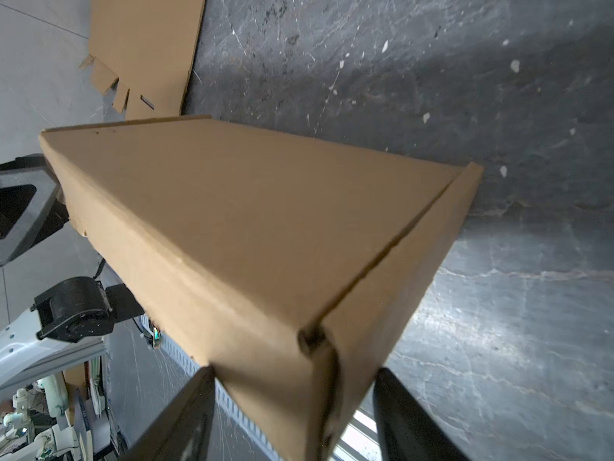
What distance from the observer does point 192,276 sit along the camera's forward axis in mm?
69

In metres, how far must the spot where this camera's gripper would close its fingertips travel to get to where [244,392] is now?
0.02

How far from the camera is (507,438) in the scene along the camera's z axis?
17.7 cm

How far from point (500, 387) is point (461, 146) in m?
0.15

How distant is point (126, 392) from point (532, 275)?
2.699 ft

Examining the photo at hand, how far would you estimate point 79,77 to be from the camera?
579 mm

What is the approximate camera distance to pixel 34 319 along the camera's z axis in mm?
357

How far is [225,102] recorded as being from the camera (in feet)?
1.02

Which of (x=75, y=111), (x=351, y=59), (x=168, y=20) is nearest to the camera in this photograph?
(x=351, y=59)

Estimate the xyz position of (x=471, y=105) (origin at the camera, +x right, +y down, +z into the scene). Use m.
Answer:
(0.105, -0.075, 0.172)

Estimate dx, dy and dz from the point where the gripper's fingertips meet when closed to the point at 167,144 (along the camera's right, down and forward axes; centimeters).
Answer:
(-8.2, -10.2, 6.5)

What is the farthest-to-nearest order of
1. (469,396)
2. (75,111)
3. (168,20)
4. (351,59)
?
(75,111)
(168,20)
(351,59)
(469,396)

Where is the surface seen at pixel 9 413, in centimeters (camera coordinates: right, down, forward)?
(-105.9, 60.9, 85.4)

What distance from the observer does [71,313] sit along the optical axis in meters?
0.36

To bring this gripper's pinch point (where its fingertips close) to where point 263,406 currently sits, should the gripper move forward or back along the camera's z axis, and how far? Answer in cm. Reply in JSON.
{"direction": "back", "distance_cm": 2.1}

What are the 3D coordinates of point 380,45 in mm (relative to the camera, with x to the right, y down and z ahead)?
(55, -132, 201)

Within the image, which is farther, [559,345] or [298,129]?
[298,129]

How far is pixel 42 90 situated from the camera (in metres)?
0.53

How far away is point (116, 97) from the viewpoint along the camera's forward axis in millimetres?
501

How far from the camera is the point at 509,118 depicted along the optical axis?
0.16 metres

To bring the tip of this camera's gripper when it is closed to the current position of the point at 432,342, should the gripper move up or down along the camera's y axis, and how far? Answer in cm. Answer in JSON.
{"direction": "down", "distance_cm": 2.8}

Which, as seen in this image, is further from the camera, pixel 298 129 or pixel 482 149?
pixel 298 129

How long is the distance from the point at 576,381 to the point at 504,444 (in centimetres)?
6.2

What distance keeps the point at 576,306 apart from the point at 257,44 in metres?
0.33

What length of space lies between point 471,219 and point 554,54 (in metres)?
0.09

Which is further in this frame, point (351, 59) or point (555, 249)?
point (351, 59)
